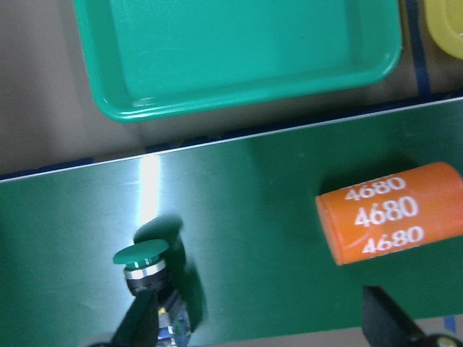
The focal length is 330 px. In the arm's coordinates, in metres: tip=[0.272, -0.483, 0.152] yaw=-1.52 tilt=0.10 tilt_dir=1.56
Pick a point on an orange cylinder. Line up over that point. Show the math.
Orange cylinder: pixel (409, 209)
Where the gripper would land: (261, 244)
Error right in the image ≈ 0.082 m
Error up in the image ≈ 0.036 m
Image right, in the arm's axes = (cos(yaw), sin(yaw)) = (cos(-1.52), sin(-1.52)) = (0.051, -0.999)
Image up, in the arm's axes = (-sin(yaw), cos(yaw)) = (0.999, 0.051)
Move = error right * image right + error up * image up = 0.082 * (0.051, -0.999) + 0.036 * (0.999, 0.051) = (0.040, -0.080) m
New position = tip + move = (0.272, -0.483) + (0.040, -0.080) = (0.312, -0.563) m
Distance to move = sqrt(0.040^2 + (-0.080)^2) = 0.089 m
Lined up to begin with (within 0.02 m)? 0.089 >= 0.02, so no
